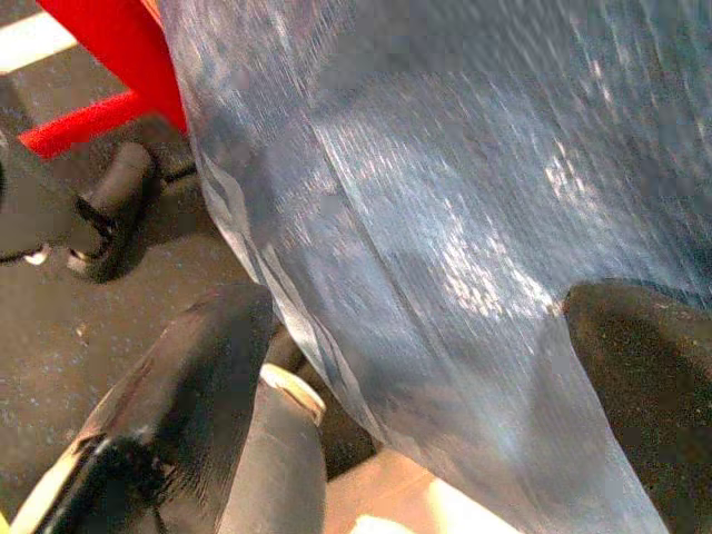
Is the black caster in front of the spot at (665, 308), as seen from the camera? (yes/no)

no

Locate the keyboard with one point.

The camera can't see the keyboard from here.

